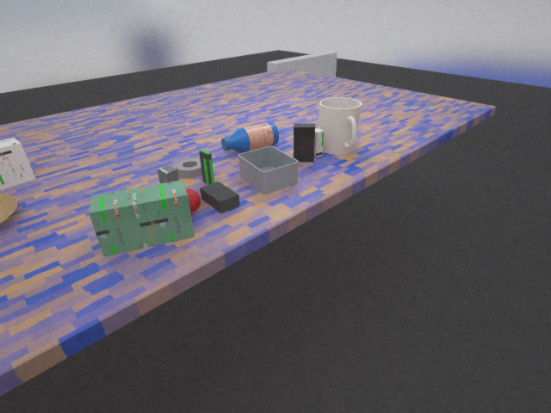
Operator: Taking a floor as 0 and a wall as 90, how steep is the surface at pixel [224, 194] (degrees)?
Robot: 1
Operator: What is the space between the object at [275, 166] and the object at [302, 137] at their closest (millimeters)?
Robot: 50
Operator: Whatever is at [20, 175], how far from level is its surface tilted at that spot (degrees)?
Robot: 90
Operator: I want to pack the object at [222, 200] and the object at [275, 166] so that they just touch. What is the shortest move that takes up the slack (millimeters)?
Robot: 59
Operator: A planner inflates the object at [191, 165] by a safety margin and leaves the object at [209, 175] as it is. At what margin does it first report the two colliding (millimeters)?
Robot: 29
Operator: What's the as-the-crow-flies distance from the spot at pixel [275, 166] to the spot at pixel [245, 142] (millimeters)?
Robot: 103
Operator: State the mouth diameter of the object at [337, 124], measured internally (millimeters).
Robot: 90
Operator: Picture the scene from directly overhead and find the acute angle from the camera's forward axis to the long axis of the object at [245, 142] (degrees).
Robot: 59
